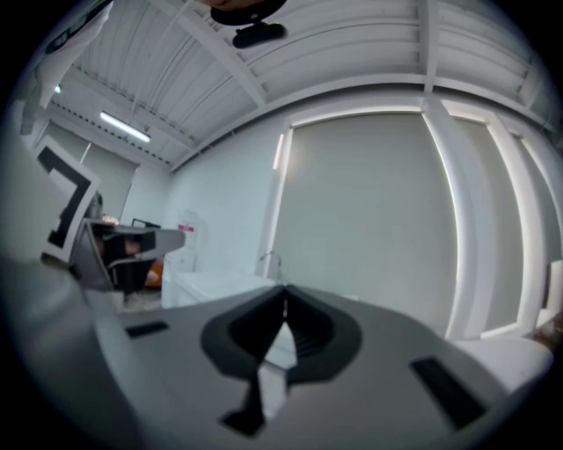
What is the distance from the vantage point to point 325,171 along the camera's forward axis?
44.58 inches

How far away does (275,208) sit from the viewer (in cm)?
123.4

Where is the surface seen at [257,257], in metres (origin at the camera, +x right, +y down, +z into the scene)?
(-0.246, 0.290, 1.027)

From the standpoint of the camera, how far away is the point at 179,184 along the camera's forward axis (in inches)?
94.34

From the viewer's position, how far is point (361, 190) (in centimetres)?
95.6

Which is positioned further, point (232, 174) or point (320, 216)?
point (232, 174)

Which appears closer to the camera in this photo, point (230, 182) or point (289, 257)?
point (289, 257)

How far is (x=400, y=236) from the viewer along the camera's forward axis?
0.761 m

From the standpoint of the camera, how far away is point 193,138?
201.3 centimetres

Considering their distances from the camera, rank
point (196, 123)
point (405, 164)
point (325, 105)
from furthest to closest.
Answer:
point (196, 123) → point (325, 105) → point (405, 164)

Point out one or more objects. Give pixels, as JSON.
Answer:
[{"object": "faucet", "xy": [276, 260]}]

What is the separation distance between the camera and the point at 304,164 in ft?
4.101

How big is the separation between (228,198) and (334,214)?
1109 millimetres

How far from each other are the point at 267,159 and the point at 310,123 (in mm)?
722

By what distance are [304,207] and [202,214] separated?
1.324 metres

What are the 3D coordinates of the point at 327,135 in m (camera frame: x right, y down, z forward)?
(0.413, -0.903, 1.219)

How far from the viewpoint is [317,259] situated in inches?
38.71

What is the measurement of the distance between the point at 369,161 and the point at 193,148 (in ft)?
9.716
